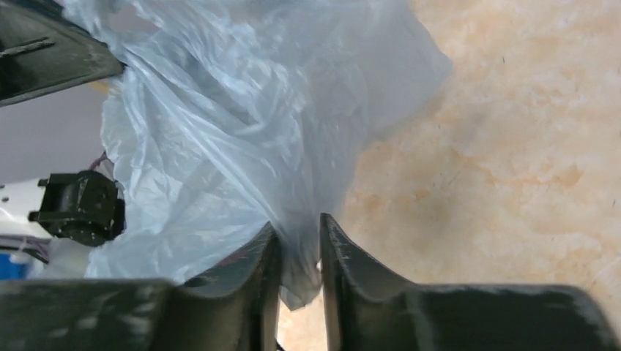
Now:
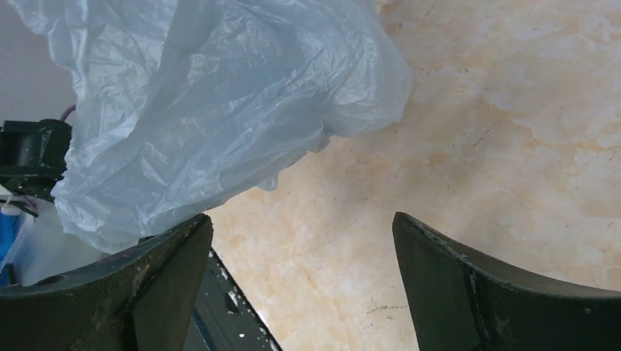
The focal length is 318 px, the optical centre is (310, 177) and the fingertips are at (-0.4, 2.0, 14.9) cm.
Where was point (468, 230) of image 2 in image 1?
[450, 250]
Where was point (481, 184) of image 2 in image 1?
[457, 213]
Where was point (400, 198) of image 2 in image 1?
[394, 227]
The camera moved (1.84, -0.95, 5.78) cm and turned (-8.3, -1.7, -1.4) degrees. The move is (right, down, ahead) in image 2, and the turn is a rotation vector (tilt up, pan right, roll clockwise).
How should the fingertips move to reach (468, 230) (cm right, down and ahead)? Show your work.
Same point in image 1: (450, 250)
Lens distortion: small
With the camera's turn undone = (450, 250) rotated by (8.3, 1.7, 1.4) degrees = (457, 207)
Parallax in y = 207 - 230 = -23 px
Pixels from centre = 207 - 177 = 30 px
Depth = (focal length * move down - pixels from centre * move ahead) / parallax = (318 * (-0.95) - 30 * 5.78) / (-23) = (-302.1 - 173.4) / (-23) = -475.5 / (-23) = 20.7 cm
Right of the camera = (x - centre x) * depth / focal length = (468 - 310) * 20.7 / 318 = 10.3 cm
Down from the camera = (y - centre y) * depth / focal length = (230 - 177) * 20.7 / 318 = 3.4 cm
Offset = (right, down, depth) - fingertips = (10.3, 3.4, 20.7) - (-0.4, 2.0, 14.9) = (10.7, 1.4, 5.8) cm
Between the fingers? no
